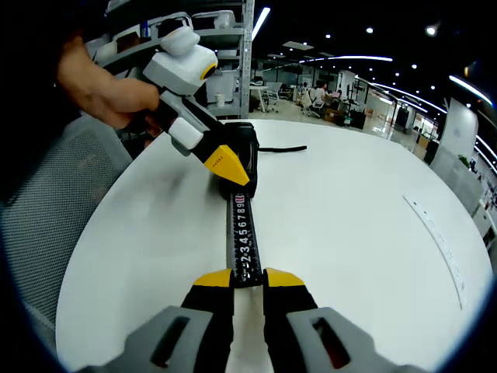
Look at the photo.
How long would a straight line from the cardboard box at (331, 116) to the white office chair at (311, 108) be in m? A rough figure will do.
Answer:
0.67
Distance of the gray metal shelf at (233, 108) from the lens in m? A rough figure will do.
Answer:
0.90
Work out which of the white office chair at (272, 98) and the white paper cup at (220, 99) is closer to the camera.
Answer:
white paper cup
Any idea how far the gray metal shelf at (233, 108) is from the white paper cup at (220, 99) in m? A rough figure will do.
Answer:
0.16
